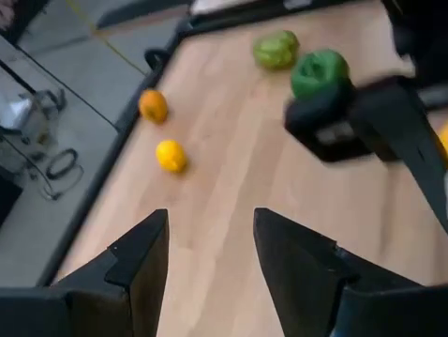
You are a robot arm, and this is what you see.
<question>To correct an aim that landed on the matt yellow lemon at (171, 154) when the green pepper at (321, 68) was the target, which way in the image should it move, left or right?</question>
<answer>right</answer>
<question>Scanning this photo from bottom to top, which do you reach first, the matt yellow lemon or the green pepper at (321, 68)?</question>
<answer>the matt yellow lemon</answer>
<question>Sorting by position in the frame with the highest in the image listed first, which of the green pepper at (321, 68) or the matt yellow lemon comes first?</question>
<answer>the green pepper</answer>
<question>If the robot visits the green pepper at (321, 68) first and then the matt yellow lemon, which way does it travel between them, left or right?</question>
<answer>left</answer>
